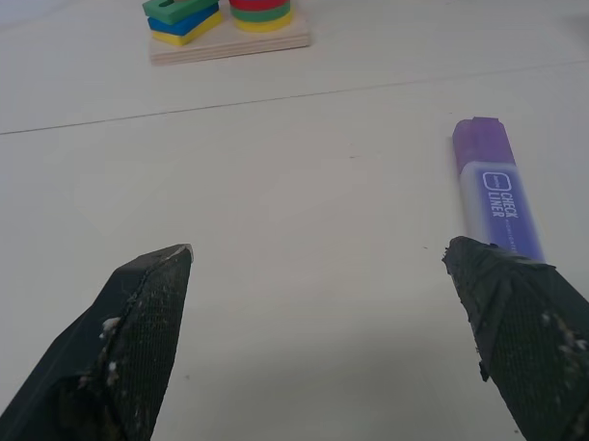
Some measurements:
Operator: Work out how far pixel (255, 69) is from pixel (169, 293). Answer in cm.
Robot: 25.5 centimetres
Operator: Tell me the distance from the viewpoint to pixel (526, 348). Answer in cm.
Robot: 7.0 centimetres
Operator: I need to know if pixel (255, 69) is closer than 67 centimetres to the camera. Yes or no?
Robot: yes
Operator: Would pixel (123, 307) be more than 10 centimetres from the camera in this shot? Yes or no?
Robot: no
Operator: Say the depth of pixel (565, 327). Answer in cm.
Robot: 6.2 centimetres
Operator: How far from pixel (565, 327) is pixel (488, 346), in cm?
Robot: 2.2 centimetres
